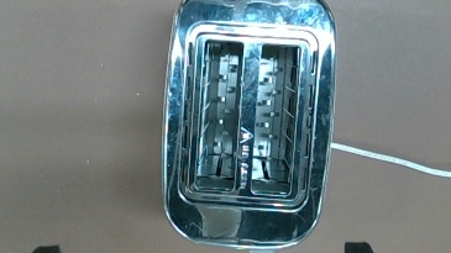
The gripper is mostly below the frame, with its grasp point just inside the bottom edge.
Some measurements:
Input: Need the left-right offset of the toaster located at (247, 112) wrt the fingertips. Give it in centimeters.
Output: Right: 2.5 cm
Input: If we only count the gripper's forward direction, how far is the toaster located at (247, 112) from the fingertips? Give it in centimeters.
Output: About 27.9 cm
